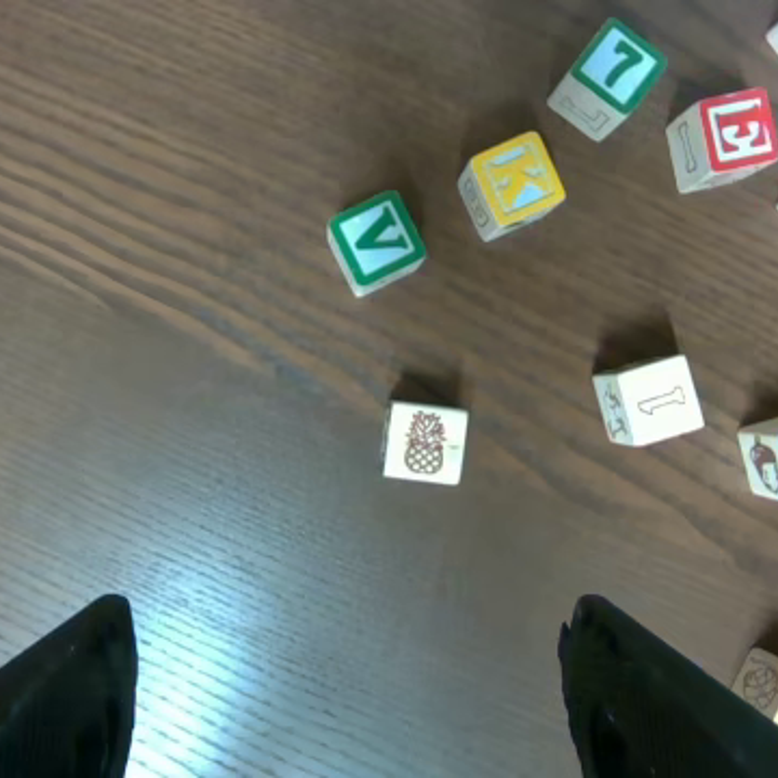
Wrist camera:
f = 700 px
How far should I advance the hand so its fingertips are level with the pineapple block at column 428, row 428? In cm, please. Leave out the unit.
17.0
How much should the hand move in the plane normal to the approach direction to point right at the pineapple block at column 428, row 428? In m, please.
right 0.034, then down 0.063
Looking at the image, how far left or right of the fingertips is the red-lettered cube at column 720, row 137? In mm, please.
right 151
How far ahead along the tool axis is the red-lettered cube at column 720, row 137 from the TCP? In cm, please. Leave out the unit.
22.5
